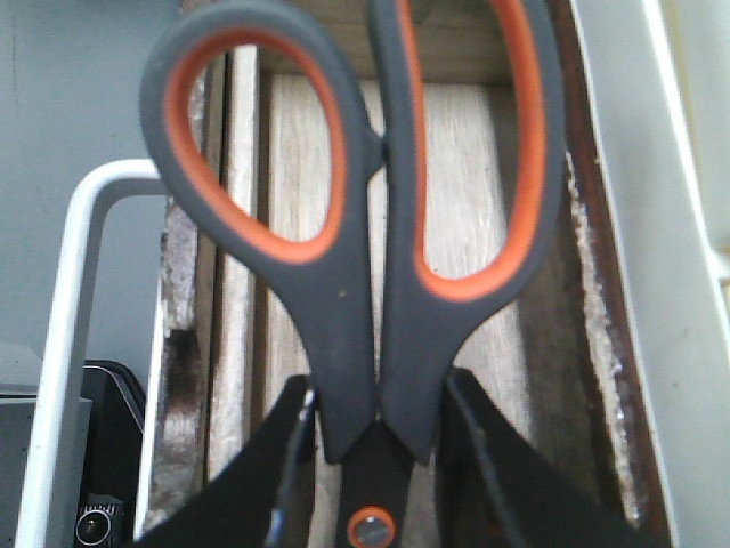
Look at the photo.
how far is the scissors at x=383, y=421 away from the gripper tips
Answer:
roughly 16 mm
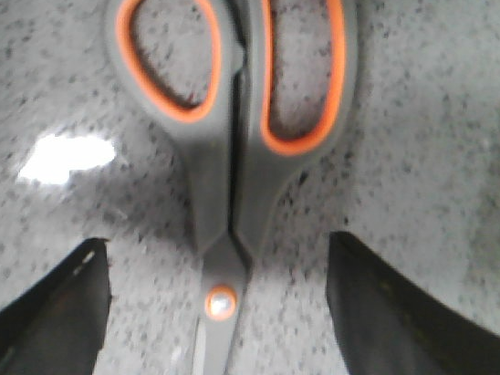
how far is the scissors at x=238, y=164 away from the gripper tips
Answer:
roughly 41 mm
